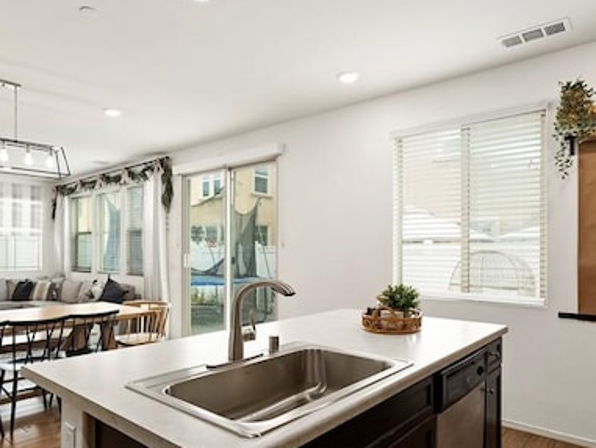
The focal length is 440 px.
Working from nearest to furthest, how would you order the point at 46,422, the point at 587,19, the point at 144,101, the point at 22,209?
the point at 587,19
the point at 46,422
the point at 144,101
the point at 22,209

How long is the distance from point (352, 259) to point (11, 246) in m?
6.66

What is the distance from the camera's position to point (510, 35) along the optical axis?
115 inches

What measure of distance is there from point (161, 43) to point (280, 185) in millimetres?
2085

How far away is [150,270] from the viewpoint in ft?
20.4

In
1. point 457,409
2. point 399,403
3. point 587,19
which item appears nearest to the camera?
point 399,403

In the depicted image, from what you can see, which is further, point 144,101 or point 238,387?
point 144,101

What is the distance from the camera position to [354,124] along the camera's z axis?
4.22 meters

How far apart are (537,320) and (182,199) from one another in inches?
175

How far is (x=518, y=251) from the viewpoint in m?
3.26

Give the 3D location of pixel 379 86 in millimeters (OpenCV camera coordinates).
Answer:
(680, -1137, 3795)

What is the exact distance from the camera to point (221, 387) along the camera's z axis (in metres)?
1.49

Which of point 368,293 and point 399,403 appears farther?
point 368,293

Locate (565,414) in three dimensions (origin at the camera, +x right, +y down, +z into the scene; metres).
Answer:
(1.82, 1.30, 2.95)

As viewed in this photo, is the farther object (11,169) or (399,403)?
(11,169)

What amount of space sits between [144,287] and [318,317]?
4353mm

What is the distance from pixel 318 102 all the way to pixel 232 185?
171cm

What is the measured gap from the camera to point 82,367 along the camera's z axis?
59.4 inches

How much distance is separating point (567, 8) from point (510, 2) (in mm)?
355

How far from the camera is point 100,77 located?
355 cm

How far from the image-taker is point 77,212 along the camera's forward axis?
7.94 meters

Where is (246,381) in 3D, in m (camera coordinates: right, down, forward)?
(-0.19, 0.58, 1.58)

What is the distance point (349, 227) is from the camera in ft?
13.7
